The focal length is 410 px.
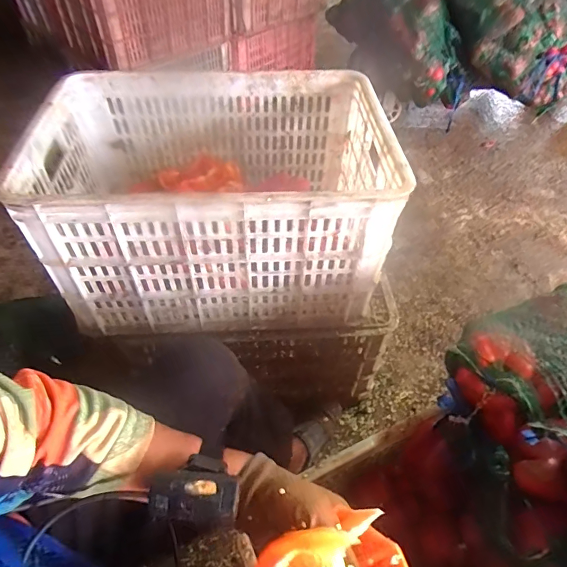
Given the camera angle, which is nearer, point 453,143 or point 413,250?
point 413,250

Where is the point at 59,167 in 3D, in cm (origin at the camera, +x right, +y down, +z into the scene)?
(-32.9, -17.0, 60.5)

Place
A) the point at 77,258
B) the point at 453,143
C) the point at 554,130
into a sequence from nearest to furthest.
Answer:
the point at 77,258 < the point at 453,143 < the point at 554,130

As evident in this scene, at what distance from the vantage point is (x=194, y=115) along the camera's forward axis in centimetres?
72.8

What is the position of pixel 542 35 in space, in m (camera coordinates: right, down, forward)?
(0.803, -0.767, 1.273)

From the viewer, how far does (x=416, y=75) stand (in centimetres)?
138.4

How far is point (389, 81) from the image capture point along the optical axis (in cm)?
146.7

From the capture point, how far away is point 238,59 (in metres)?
1.676

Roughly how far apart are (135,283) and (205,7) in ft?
4.146

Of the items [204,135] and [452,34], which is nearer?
[204,135]

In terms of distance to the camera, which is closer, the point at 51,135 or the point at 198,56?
the point at 51,135

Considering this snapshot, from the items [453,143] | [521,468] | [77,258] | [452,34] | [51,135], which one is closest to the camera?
[521,468]

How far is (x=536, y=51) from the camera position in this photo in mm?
1289

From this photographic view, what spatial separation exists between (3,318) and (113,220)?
0.436 meters

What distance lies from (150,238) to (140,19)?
3.214ft

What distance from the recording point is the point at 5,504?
31.7cm

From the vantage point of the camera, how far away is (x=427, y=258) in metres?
1.214

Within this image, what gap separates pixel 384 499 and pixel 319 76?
70.6 centimetres

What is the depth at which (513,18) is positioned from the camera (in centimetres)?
125.9

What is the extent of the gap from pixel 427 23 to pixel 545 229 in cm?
78.3

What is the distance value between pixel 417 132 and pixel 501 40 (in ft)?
1.432

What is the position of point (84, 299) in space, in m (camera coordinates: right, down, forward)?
(-0.289, 0.023, 0.600)

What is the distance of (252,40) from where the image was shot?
170.2 cm
